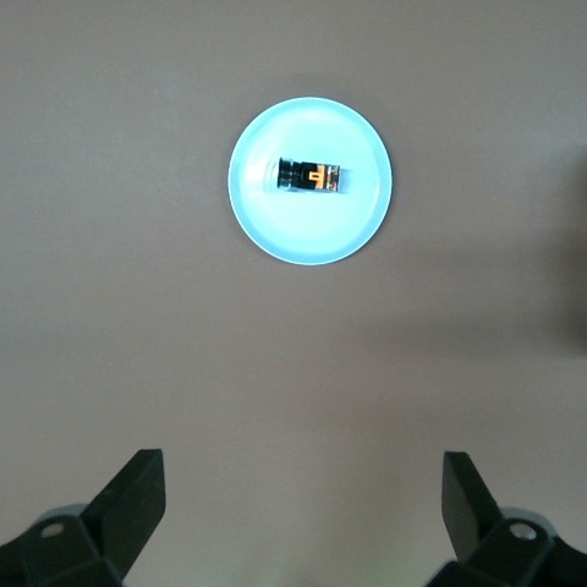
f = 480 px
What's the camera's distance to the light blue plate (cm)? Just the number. 55.9
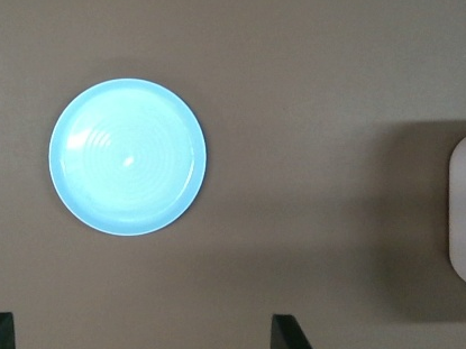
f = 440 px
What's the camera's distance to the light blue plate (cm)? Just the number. 52.4
